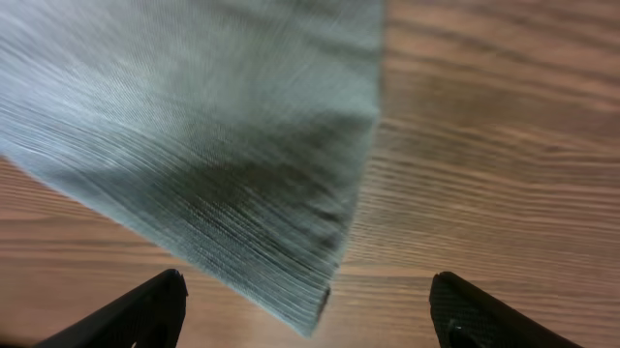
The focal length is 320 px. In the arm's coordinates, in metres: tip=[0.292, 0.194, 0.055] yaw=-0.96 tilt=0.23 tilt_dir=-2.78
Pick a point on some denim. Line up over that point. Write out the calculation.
Denim: pixel (190, 105)
Spot straight below the gripper: (315, 167)
Error right in the image ≈ -0.053 m
Error up in the image ≈ 0.029 m
Image right, in the arm's axes = (cos(yaw), sin(yaw)) = (cos(-0.96), sin(-0.96)) = (0.574, -0.819)
Image up, in the arm's axes = (-sin(yaw), cos(yaw)) = (0.819, 0.574)
Move = error right * image right + error up * image up = -0.053 * (0.574, -0.819) + 0.029 * (0.819, 0.574) = (-0.007, 0.060) m
New position = tip + move = (0.292, 0.194) + (-0.007, 0.060) = (0.285, 0.254) m
Distance to move = sqrt((-0.007)^2 + 0.060^2) = 0.060 m
Lined up before the move (within 0.02 m)? 0.060 >= 0.02, so no
